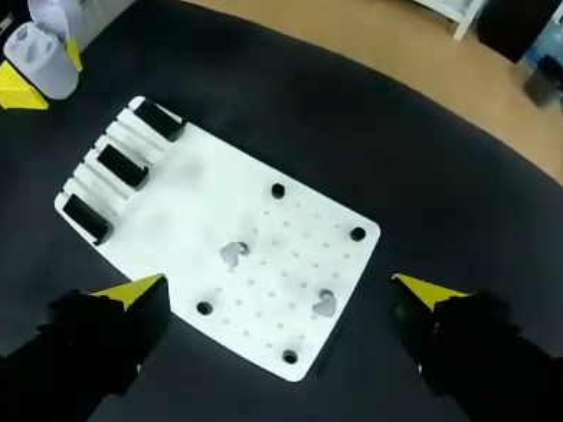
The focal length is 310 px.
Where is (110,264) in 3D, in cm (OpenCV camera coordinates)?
(-16.1, 5.4, 25.3)

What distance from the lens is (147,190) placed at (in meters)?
0.271

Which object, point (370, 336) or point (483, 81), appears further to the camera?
point (483, 81)

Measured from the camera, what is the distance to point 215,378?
232 mm

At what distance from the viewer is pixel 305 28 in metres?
1.323

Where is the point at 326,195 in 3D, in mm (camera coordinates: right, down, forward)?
(42, -15, 284)

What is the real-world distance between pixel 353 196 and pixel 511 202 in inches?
8.14

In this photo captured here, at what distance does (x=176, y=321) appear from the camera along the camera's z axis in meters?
0.244

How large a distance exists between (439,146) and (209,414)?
1.181ft

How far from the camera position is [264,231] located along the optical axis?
266 mm

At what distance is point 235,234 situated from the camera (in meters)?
0.264

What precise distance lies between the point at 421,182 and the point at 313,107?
0.461ft

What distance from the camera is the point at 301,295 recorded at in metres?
0.251

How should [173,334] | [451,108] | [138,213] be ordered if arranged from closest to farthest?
[173,334], [138,213], [451,108]

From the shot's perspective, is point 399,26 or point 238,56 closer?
point 238,56

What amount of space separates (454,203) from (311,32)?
4.430ft

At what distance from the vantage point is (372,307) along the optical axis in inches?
10.04

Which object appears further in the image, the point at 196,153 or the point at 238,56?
the point at 238,56

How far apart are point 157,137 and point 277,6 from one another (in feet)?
4.868

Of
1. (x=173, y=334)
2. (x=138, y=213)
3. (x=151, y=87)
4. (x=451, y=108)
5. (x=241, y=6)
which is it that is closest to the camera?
(x=173, y=334)

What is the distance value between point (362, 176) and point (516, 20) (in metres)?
1.900

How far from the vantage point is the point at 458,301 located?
0.074 meters

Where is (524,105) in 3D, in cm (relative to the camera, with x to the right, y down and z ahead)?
(141.9, -56.2, 127.5)
